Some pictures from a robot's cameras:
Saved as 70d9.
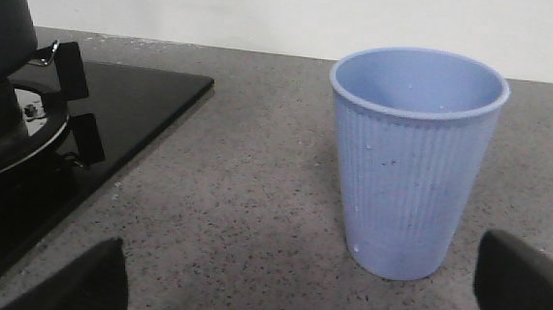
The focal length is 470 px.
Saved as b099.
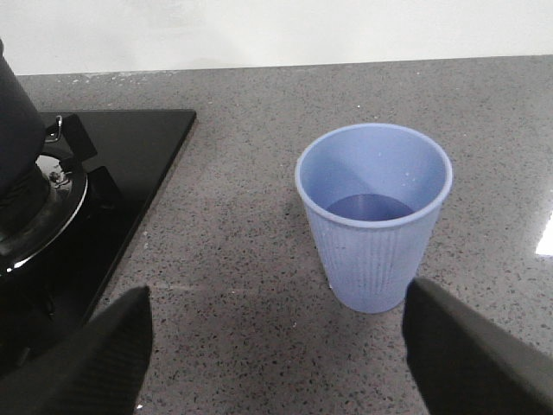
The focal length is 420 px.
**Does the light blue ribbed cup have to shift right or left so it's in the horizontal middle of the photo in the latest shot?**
left

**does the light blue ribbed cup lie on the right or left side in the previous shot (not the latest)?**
right

